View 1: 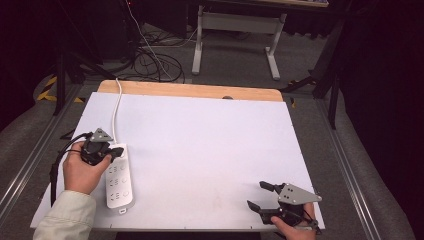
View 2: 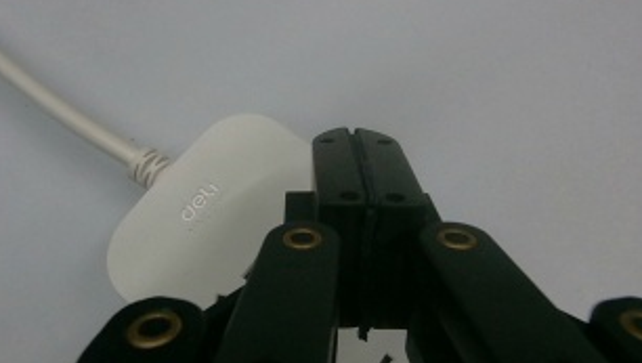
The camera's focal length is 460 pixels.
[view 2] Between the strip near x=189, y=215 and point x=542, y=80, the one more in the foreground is the strip near x=189, y=215.
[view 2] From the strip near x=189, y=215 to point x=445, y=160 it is ten centimetres.
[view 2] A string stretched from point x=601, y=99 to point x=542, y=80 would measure two centimetres.
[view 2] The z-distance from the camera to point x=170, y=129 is eighteen centimetres.
